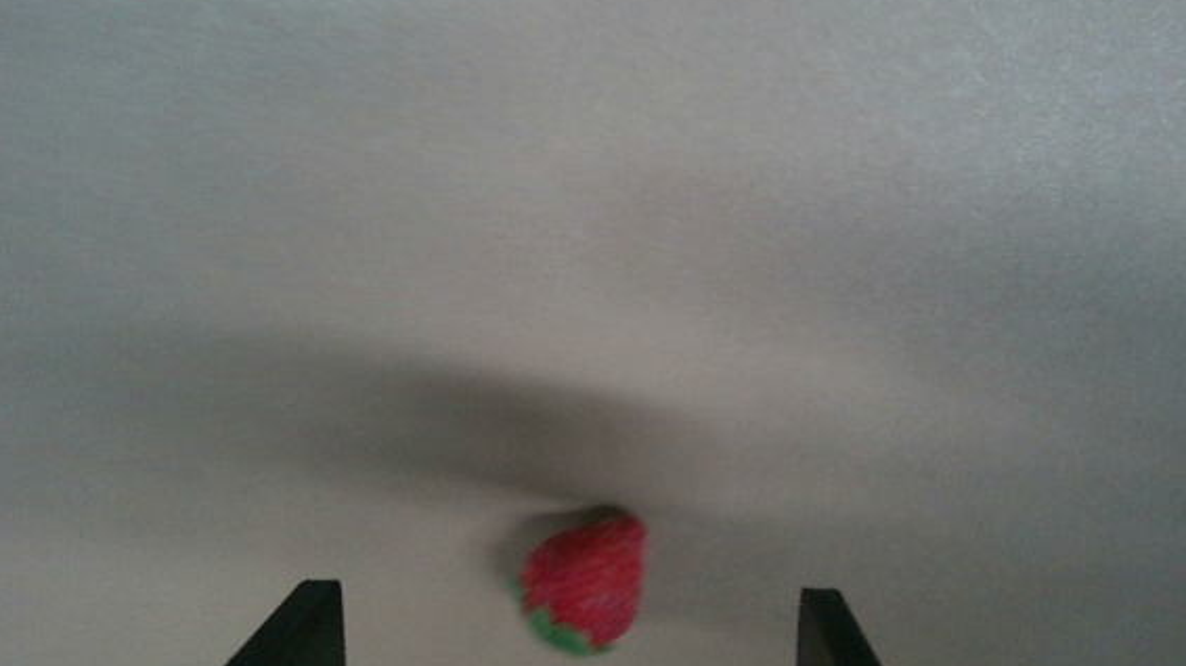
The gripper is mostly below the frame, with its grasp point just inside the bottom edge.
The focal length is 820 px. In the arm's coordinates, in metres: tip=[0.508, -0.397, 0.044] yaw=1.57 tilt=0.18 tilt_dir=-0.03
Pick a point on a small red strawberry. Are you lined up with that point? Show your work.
Small red strawberry: pixel (581, 581)
Spot straight below the gripper: (582, 531)
Error right in the picture ≈ 0.000 m
Error up in the picture ≈ -0.010 m
Picture right, in the arm's axes = (cos(yaw), sin(yaw)) = (cos(1.57), sin(1.57)) = (0.001, 1.000)
Picture up, in the arm's axes = (-sin(yaw), cos(yaw)) = (-1.000, 0.001)
Move = error right * picture right + error up * picture up = 0.000 * (0.001, 1.000) + (-0.010) * (-1.000, 0.001) = (0.010, 0.000) m
Target = tip + move = (0.508, -0.397) + (0.010, 0.000) = (0.518, -0.397) m
Distance to move = sqrt(0.010^2 + 0.000^2) = 0.010 m
Lined up (within 0.02 m)? 0.010 < 0.02, so yes
